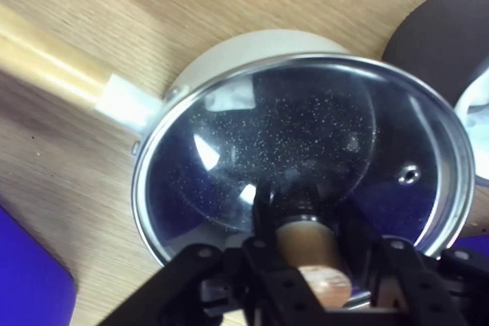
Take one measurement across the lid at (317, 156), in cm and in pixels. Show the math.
True size ≈ 13.6 cm
Opposite edges: (137, 161), (470, 152)
Apparent size = √((470 - 137)² + (161 - 152)²) = 333 px
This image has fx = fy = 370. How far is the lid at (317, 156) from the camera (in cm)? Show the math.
Distance from the camera = focal length · true size / apparent size = 370 · 13.6 / 333 = 15.1 cm
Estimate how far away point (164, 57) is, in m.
0.234
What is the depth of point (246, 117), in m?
0.151
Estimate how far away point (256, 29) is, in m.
0.228
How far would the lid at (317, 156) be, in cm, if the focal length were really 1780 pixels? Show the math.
Distance from the camera = focal length · true size / apparent size = 1780 · 13.6 / 333 = 72.7 cm
